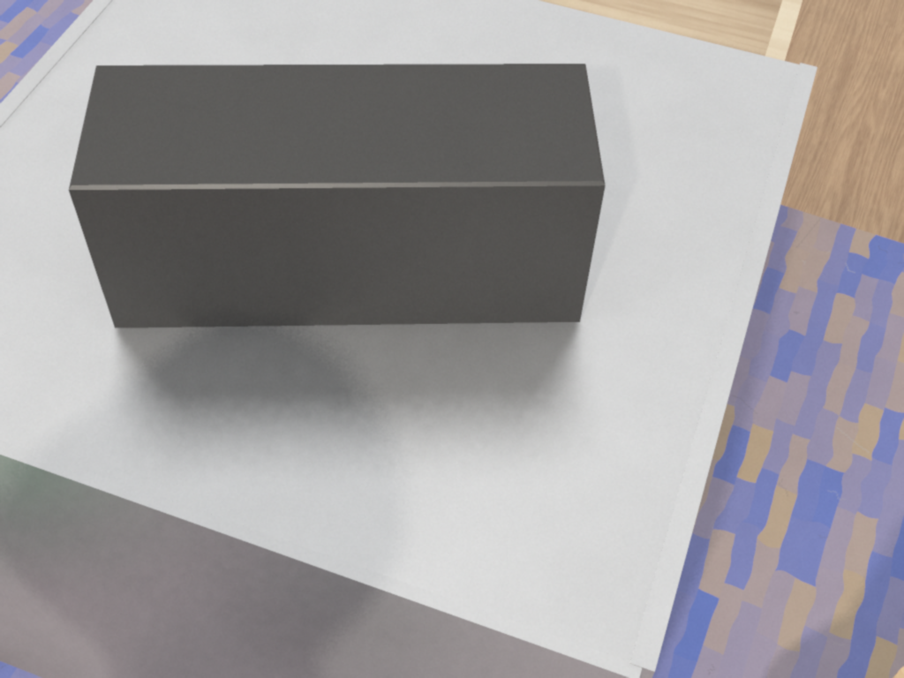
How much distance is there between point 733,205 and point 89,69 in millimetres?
232

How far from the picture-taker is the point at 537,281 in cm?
33.8

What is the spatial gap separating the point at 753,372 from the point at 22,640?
1.218ft

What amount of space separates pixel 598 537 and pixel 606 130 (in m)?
0.158

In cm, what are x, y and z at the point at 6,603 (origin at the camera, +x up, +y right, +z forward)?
(-9.8, -16.5, 43.2)

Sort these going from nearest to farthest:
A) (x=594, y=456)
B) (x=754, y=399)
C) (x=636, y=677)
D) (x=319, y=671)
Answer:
(x=636, y=677), (x=594, y=456), (x=319, y=671), (x=754, y=399)

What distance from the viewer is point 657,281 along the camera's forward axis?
0.366 metres

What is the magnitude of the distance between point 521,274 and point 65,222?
0.150 metres

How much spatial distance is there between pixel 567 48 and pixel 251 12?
12.0 centimetres

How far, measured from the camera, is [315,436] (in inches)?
12.94

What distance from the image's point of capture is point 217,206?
12.15 inches

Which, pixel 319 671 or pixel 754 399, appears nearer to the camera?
pixel 319 671

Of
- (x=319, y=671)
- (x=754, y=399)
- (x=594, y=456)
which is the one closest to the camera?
(x=594, y=456)

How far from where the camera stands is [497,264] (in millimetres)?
332

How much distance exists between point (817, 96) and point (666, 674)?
152.1 cm

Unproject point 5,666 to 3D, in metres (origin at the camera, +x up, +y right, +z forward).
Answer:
(-0.141, -0.192, 0.502)

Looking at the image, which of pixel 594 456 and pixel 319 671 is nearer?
pixel 594 456

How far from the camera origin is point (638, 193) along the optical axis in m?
0.389

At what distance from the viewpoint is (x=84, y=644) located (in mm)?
438

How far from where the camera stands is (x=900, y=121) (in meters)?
1.819

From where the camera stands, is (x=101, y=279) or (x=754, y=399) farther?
(x=754, y=399)

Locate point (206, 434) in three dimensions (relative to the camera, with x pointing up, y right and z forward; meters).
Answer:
(-0.027, -0.069, 0.328)

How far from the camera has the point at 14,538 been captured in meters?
0.373
